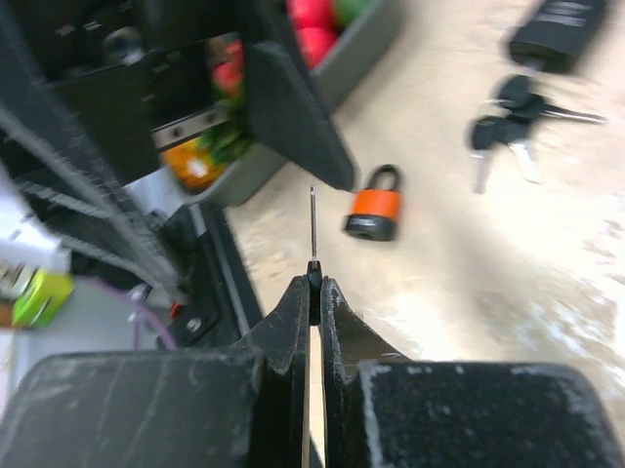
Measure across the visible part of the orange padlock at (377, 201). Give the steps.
True size ≈ 4.1 cm
Edges: (355, 198), (400, 205)
Size in the image = √((400 − 355)² + (205 − 198)²) = 46 px
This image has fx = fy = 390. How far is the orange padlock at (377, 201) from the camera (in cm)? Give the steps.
Depth = focal length × true size ÷ size in the image = 390 × 4.1 ÷ 46 = 34.8 cm
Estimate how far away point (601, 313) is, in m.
0.232
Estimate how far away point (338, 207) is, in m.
0.384
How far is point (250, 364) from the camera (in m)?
0.039
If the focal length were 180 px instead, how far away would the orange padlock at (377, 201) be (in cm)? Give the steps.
Depth = focal length × true size ÷ size in the image = 180 × 4.1 ÷ 46 = 16.0 cm
